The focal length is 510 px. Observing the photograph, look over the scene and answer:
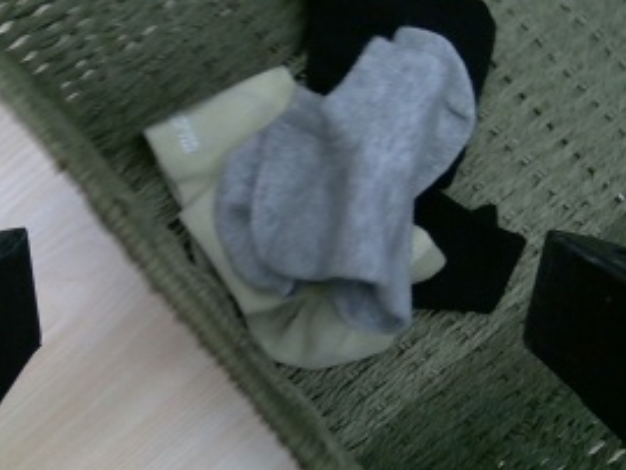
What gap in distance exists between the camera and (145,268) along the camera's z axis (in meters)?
0.133

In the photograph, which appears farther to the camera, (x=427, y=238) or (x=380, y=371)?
(x=380, y=371)

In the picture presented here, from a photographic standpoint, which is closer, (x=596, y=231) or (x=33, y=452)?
(x=33, y=452)

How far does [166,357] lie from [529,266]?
184 millimetres

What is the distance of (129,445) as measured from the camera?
0.769 ft

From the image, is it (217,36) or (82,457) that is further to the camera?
(217,36)

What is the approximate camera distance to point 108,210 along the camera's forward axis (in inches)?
5.21

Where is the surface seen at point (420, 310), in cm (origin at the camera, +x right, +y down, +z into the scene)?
(5.1, 3.7, 25.4)

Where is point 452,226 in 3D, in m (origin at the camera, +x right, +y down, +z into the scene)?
(0.060, -0.003, 0.230)

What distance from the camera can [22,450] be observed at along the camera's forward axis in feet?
0.750

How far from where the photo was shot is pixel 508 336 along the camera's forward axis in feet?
0.840

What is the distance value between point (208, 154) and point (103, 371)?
11.8cm

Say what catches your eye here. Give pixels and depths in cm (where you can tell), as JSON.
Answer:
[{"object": "black sock", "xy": [385, 12], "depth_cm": 23.8}, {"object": "pale cream sock", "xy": [222, 143]}, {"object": "grey sock", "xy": [350, 166], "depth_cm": 19.9}]

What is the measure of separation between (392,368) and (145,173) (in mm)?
155

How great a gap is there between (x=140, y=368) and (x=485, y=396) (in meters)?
0.167

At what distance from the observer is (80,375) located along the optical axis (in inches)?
9.28

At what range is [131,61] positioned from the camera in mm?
238

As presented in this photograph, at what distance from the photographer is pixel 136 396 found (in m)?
0.237
